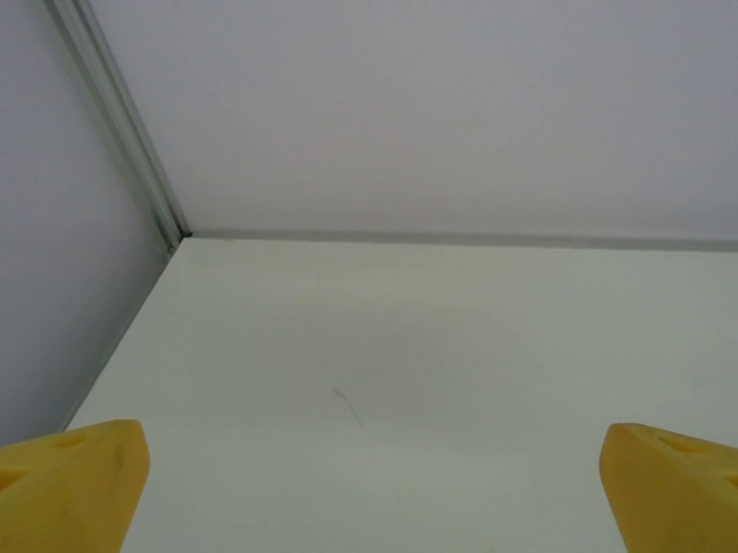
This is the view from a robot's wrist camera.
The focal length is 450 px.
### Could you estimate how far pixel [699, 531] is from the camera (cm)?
Around 6.6cm.

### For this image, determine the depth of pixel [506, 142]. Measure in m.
0.462m from the camera.

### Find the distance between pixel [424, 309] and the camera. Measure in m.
Roughly 0.448m from the viewpoint.

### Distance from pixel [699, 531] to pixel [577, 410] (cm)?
32.8cm or so.

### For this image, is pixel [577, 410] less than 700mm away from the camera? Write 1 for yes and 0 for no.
1

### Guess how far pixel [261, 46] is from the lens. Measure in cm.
42.8cm, roughly.

